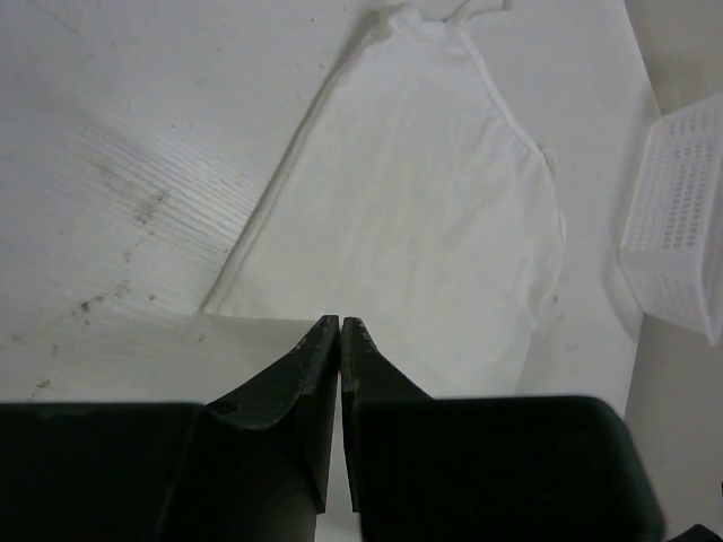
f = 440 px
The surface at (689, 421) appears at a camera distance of 71 cm.
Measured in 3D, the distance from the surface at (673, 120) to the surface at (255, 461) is 84 cm.
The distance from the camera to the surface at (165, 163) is 19 cm.
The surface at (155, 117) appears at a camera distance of 19 cm.
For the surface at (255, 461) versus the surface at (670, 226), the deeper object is the surface at (670, 226).
